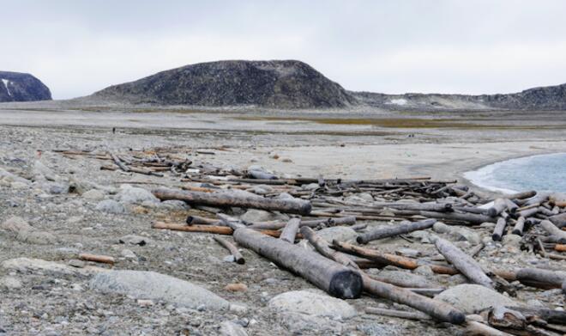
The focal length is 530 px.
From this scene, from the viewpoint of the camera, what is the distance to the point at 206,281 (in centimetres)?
555

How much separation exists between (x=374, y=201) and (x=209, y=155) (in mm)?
10583

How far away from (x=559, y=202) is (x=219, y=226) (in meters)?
7.29

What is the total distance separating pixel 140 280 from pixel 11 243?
7.06 feet

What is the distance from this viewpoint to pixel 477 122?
232ft

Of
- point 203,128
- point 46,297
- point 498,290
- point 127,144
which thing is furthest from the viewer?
point 203,128

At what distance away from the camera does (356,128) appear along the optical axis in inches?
2030

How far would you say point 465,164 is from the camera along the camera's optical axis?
2177cm

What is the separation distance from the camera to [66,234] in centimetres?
681

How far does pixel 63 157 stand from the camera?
16.1 metres

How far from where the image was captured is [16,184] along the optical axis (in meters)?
9.37

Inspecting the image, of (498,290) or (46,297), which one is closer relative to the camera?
(46,297)

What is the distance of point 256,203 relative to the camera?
912cm

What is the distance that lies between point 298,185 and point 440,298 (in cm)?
875

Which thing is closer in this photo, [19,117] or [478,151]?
[478,151]

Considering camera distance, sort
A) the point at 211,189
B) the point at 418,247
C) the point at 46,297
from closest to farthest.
the point at 46,297 → the point at 418,247 → the point at 211,189

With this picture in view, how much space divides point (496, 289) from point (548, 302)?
0.51 meters

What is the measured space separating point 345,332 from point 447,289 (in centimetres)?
143

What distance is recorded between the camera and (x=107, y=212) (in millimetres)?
8391

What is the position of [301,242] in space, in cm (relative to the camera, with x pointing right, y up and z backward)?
(25, -102, -723)

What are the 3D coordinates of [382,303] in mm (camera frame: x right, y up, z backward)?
(968, -1313, -5133)

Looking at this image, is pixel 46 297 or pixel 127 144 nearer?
pixel 46 297

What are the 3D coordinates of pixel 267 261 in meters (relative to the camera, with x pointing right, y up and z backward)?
(-0.20, -1.16, -6.56)
